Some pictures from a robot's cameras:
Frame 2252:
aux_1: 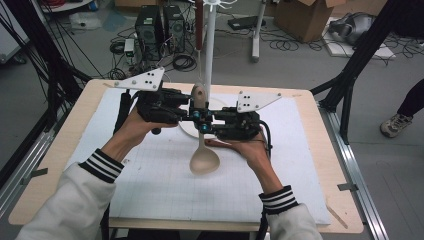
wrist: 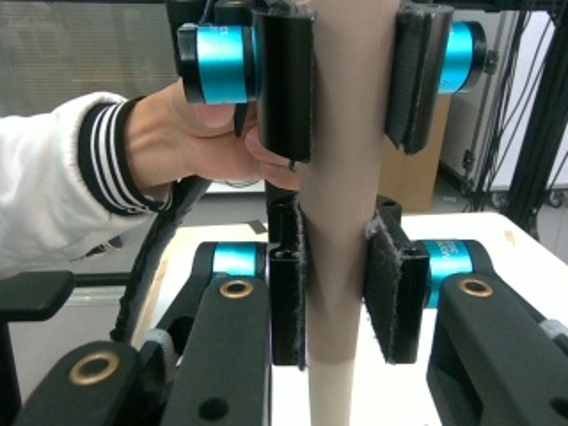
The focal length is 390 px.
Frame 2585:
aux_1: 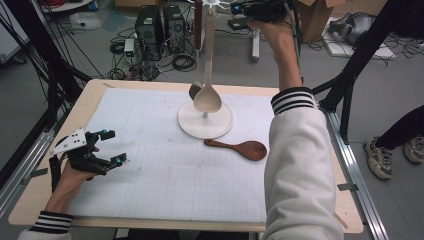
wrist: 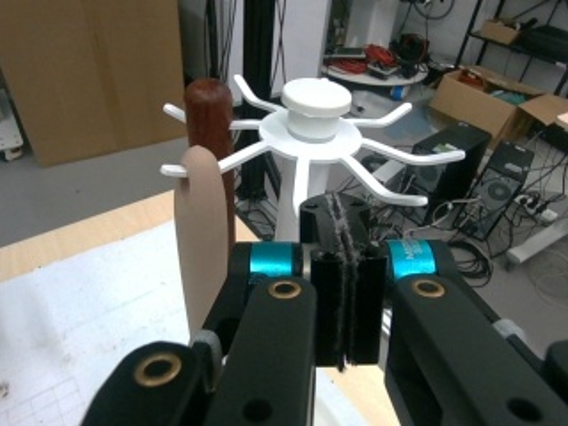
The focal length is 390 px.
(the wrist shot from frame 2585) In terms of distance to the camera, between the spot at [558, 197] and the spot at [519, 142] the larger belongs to the spot at [519, 142].
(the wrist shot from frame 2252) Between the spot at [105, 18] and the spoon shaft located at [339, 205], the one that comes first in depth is the spoon shaft located at [339, 205].
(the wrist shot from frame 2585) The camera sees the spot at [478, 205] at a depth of 5.2 ft.
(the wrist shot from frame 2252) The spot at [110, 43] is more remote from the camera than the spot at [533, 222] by 2.9 ft.
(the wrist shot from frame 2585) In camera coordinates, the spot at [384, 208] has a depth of 5.6 ft.
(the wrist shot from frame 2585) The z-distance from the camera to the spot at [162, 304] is 1.9 ft.
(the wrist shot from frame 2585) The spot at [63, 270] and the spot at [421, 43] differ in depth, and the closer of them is the spot at [63, 270].
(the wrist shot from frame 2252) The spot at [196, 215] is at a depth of 6.5 ft.
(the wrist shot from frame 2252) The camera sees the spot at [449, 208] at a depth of 6.7 ft.
